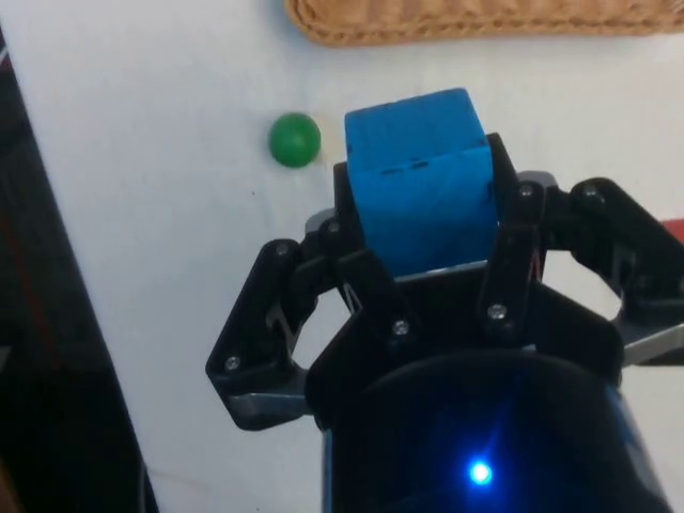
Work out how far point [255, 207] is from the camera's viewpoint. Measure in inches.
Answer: 22.9
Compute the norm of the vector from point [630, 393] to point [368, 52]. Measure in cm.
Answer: 43.0
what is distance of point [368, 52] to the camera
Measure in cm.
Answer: 51.2
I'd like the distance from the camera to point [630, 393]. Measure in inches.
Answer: 26.2
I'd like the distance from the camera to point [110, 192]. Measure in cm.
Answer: 58.3
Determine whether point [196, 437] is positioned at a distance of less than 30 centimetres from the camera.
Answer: No.
